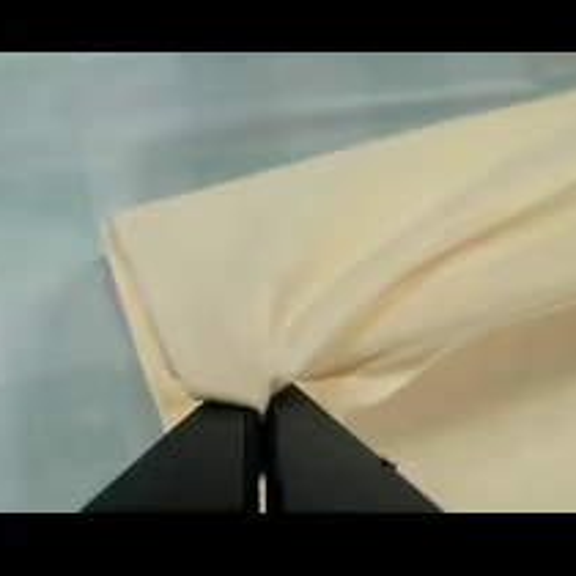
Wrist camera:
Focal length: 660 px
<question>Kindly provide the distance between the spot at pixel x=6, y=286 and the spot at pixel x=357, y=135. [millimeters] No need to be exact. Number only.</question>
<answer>156</answer>
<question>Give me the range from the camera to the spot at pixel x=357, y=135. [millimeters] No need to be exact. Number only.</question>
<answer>284</answer>
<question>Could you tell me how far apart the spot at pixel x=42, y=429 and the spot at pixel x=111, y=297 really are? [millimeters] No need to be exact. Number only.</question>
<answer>57</answer>
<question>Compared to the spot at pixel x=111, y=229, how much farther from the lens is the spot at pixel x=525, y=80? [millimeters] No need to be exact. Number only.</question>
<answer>49</answer>
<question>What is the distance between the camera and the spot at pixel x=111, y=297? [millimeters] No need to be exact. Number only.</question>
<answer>257</answer>
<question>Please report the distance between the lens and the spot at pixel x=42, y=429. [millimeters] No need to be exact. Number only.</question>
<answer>252</answer>
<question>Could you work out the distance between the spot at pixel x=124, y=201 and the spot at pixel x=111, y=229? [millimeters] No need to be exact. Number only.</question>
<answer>12</answer>
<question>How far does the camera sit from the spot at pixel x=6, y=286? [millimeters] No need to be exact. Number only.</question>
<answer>247</answer>
